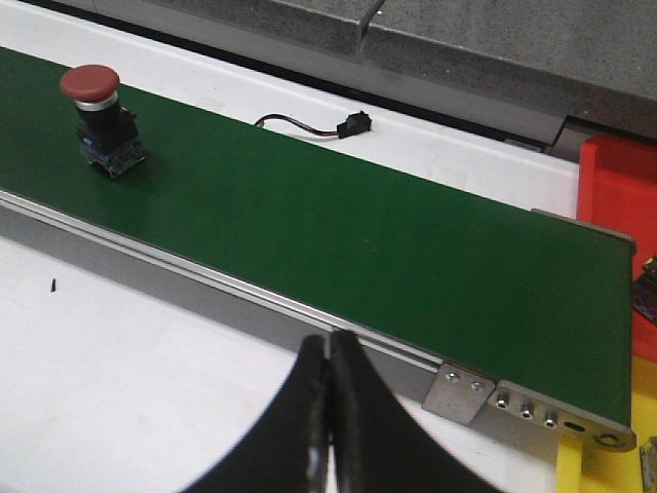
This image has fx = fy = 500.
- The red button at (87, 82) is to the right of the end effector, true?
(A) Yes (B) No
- B
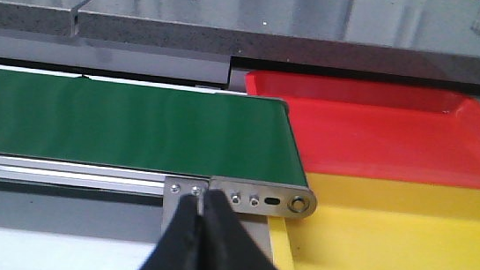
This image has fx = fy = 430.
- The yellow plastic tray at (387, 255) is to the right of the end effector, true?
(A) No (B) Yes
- B
